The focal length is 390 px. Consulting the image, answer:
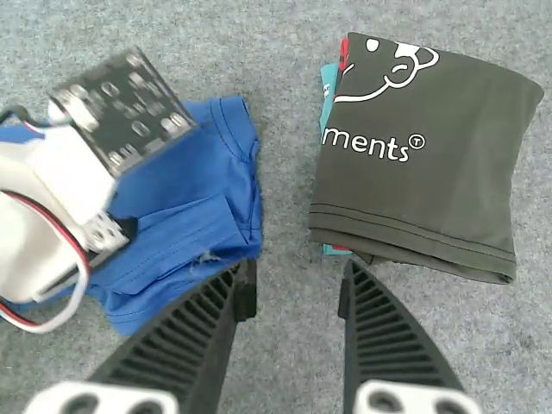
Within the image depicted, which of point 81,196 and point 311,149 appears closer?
point 81,196

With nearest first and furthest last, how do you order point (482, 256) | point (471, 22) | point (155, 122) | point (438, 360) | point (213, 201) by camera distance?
point (438, 360) < point (155, 122) < point (482, 256) < point (213, 201) < point (471, 22)

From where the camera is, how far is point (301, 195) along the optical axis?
1.093 feet

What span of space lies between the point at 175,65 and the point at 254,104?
0.08 metres

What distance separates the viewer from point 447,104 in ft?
0.98

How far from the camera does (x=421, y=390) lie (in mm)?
75

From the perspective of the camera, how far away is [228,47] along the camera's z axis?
1.155ft

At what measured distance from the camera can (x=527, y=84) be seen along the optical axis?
0.981ft

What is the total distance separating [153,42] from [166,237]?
0.18 meters

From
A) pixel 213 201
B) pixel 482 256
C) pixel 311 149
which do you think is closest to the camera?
pixel 482 256

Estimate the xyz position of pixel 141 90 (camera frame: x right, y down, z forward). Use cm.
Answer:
(-5.5, -4.5, 14.8)

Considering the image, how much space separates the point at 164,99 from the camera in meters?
0.15

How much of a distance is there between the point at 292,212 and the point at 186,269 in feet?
0.32

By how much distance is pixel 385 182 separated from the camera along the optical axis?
11.23 inches

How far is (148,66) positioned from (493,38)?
0.38 meters

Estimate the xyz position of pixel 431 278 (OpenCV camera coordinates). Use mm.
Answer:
(126, 60, 334)

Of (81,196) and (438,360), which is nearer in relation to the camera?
(438,360)

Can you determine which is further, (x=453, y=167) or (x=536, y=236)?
(x=536, y=236)

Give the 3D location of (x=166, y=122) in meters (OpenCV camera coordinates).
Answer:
(-0.045, -0.032, 0.149)

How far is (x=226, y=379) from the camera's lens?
0.30 m

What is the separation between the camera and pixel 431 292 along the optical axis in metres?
0.33

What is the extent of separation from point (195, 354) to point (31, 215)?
11.0 cm
